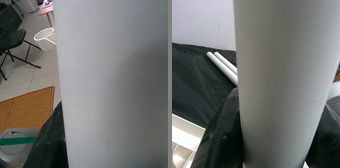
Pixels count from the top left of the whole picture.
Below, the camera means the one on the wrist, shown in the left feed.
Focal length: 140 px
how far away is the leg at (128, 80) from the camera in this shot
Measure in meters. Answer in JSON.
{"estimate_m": 0.049}

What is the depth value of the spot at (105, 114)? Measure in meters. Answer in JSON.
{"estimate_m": 0.055}

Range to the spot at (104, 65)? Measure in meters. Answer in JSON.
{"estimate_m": 0.049}

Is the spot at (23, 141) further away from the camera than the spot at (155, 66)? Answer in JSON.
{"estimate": true}

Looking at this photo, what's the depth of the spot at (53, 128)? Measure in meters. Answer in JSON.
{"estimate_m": 0.065}

